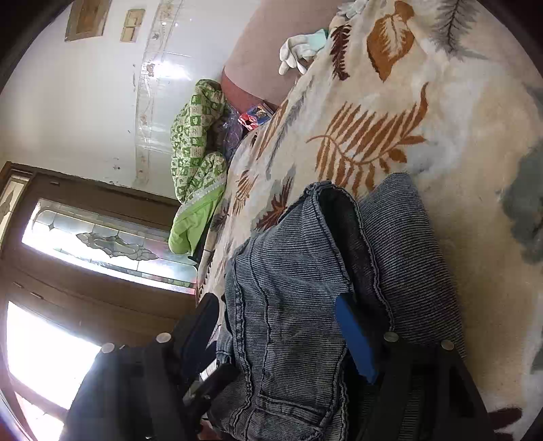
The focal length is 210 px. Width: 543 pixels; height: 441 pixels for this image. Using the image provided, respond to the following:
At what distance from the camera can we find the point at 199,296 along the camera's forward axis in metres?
0.70

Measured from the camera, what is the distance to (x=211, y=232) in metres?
0.69

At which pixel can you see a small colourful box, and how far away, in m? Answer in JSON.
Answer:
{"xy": [255, 114], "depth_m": 0.528}

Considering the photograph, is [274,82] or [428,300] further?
[274,82]

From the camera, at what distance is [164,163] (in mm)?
1078

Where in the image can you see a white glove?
(299, 51)

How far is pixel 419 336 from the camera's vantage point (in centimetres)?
7.5

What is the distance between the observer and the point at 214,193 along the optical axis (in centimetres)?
66.0

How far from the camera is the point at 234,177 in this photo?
25.01 inches

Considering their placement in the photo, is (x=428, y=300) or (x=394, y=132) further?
(x=394, y=132)

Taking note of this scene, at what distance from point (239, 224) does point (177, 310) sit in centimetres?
83.3

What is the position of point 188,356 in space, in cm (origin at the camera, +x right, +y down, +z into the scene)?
(-3.4, 4.6, 6.8)

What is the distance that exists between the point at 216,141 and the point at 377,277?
73.1 centimetres

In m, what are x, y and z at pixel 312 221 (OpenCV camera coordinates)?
(0.021, -0.010, 0.114)

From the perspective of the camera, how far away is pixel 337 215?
0.12 meters

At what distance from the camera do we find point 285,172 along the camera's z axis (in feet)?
1.04

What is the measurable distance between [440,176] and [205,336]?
158 mm

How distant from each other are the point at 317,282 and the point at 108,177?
61.25 inches

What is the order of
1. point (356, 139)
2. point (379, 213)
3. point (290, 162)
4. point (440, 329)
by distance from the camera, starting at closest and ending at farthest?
point (440, 329) → point (379, 213) → point (356, 139) → point (290, 162)
